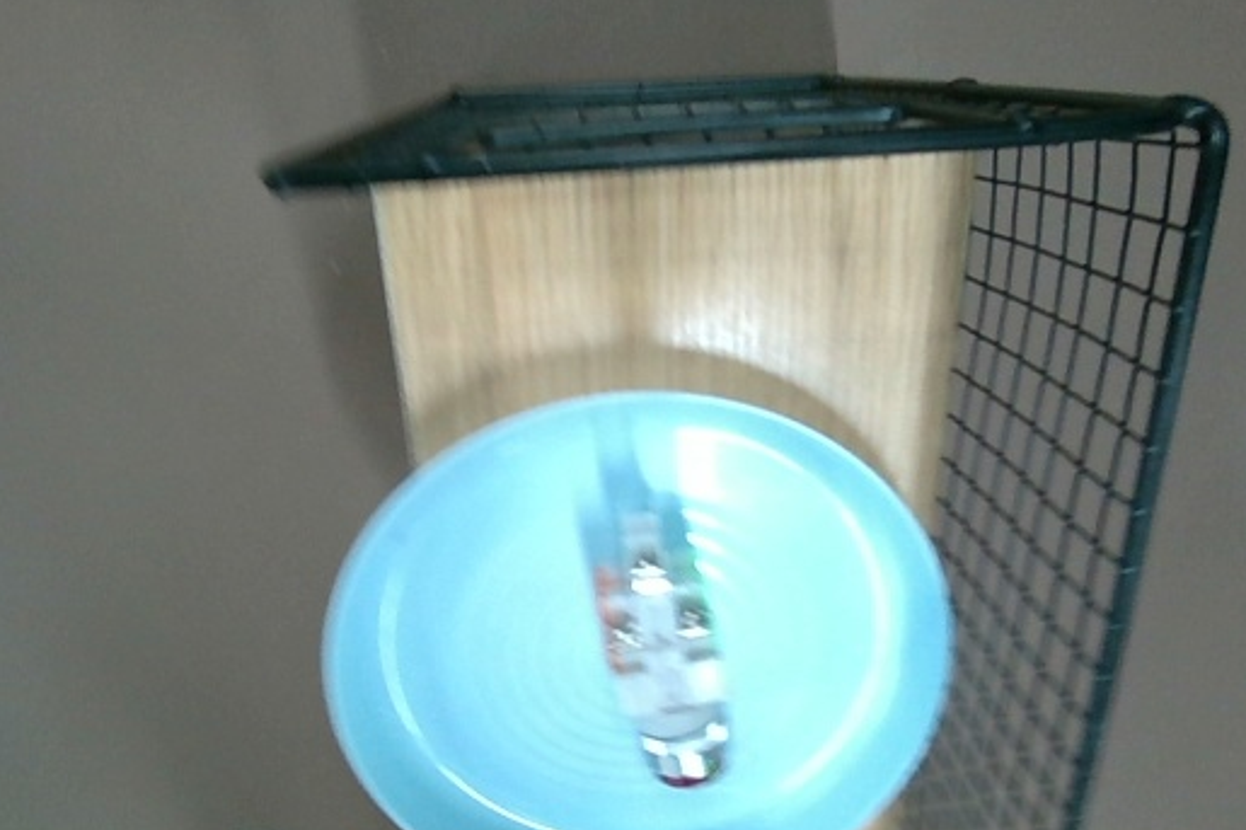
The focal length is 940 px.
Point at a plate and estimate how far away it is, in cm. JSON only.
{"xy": [477, 719], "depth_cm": 30.6}
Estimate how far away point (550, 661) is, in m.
0.297
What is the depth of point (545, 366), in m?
0.258
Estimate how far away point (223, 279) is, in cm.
39.4
